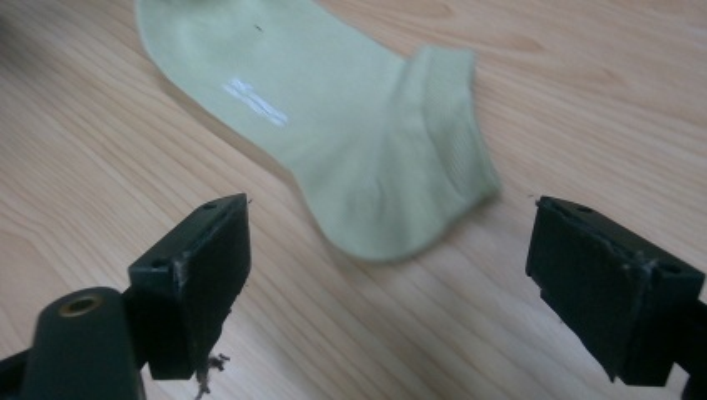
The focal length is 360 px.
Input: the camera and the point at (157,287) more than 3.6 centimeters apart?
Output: yes
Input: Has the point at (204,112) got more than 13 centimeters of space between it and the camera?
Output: yes
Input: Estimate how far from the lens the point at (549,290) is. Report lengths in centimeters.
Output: 8.8
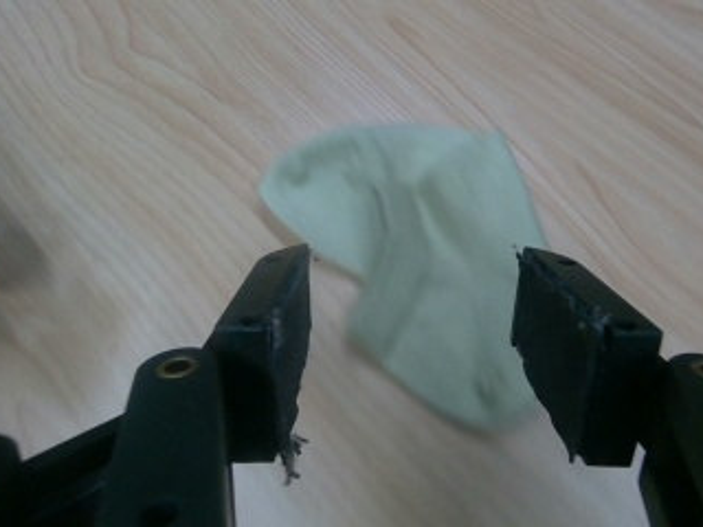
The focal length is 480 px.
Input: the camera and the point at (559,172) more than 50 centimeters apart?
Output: no
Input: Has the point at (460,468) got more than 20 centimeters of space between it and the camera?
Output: no
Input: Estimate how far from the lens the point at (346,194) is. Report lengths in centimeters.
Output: 19.7
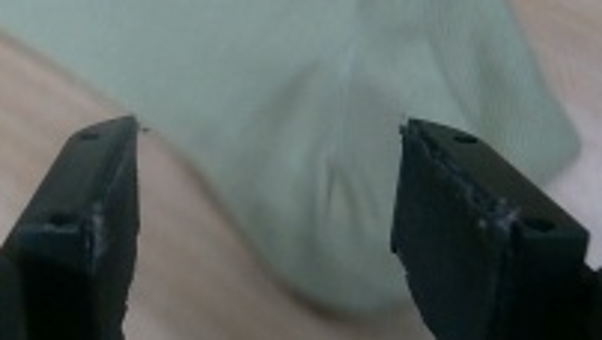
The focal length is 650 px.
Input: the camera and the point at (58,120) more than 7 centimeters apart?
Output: yes
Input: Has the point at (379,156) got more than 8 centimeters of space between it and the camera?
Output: yes
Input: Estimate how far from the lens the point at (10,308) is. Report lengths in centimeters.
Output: 6.3
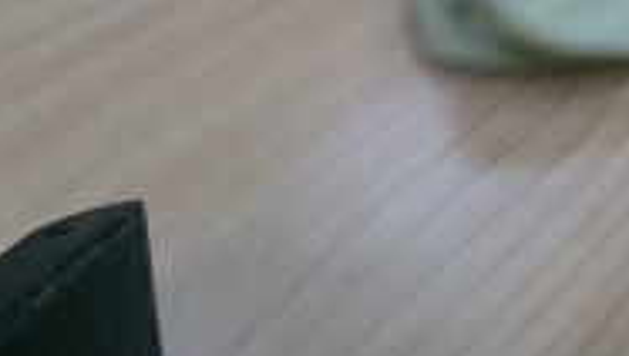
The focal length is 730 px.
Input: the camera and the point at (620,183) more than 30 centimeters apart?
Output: no
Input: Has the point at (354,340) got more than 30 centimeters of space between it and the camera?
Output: no
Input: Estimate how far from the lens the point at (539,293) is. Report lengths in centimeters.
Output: 13.9
